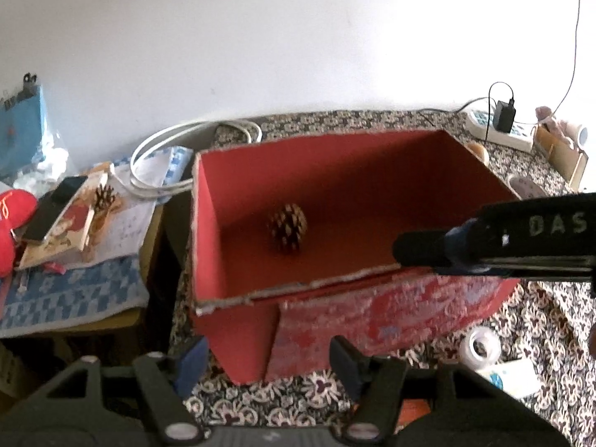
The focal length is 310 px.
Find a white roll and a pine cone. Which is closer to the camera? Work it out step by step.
White roll: pixel (484, 335), depth ≈ 24.8 cm
Pine cone: pixel (288, 225), depth ≈ 32.2 cm
Compare the depths: 24.8 < 32.2
Answer: white roll
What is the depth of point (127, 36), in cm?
43.7
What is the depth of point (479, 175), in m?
0.256
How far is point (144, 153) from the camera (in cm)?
58.5
